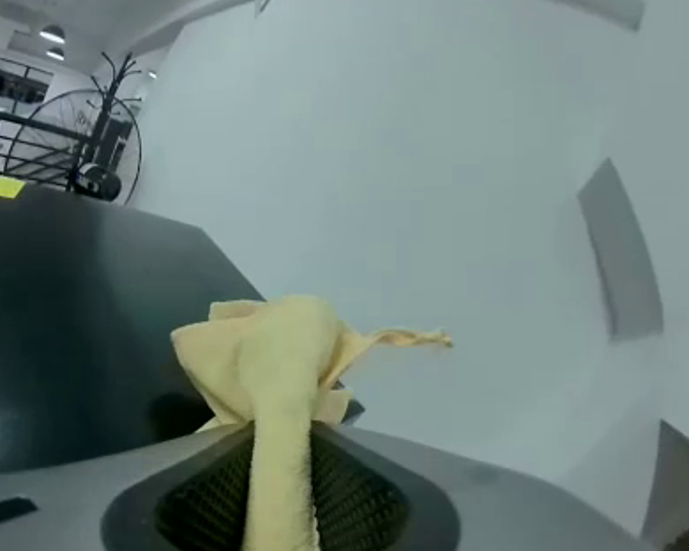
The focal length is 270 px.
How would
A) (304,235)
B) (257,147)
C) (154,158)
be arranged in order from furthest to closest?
1. (154,158)
2. (257,147)
3. (304,235)

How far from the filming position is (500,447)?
1.264 ft

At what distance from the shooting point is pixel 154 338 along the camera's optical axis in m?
0.174

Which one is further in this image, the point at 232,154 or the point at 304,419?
the point at 232,154

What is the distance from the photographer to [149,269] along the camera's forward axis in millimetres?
248

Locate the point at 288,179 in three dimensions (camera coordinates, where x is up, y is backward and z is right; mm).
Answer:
(257, -678, -140)

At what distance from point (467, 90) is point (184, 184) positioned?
99.0 cm

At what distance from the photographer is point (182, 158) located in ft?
3.158

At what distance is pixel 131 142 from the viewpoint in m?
1.336

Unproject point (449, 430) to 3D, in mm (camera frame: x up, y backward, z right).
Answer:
(-267, -428, 196)

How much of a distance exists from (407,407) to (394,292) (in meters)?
0.217

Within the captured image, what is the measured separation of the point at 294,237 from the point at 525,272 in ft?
1.603

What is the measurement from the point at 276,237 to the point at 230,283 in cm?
34.7

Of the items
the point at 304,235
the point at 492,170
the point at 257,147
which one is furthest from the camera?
the point at 257,147

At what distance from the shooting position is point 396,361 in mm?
493

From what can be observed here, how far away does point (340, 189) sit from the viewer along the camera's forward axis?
60.6cm

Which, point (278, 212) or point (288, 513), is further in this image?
point (278, 212)

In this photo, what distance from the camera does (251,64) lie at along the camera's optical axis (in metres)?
0.832

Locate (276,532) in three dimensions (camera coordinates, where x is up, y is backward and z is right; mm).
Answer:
(-98, -74, -21)

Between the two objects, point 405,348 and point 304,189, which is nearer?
point 405,348

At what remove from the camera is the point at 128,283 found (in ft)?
0.674

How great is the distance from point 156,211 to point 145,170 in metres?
0.362

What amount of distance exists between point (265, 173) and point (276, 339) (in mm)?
708
